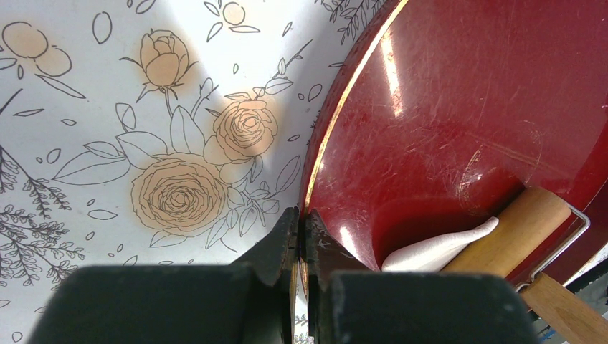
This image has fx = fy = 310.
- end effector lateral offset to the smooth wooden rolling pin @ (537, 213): right 15.2 cm
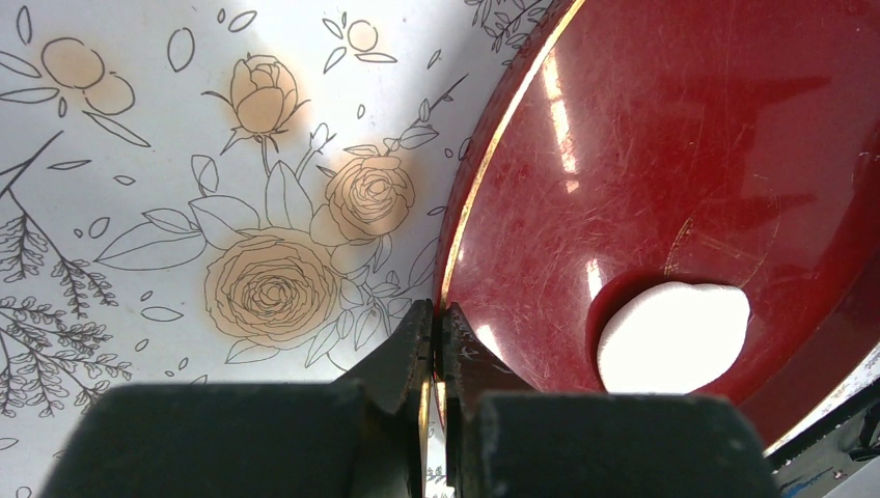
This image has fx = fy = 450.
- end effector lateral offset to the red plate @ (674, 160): right 8.9 cm
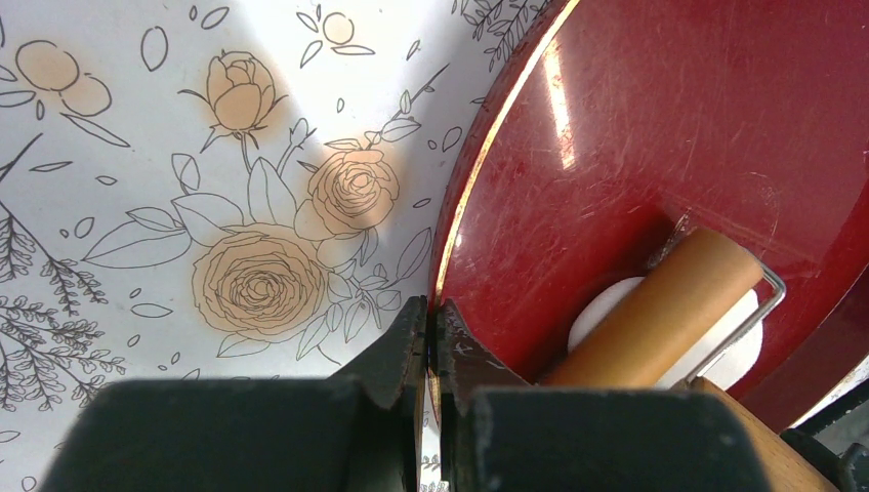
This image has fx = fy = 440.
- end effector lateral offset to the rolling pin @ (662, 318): right 8.4 cm
